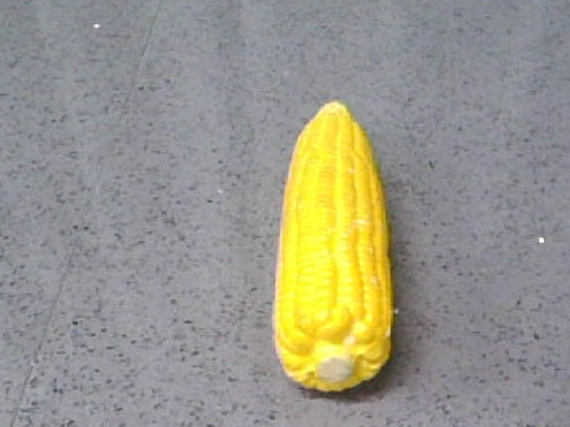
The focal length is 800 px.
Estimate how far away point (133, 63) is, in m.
0.485
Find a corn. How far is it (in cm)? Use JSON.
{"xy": [334, 290], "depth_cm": 29.9}
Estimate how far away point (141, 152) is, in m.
0.429
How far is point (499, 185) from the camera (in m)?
0.417
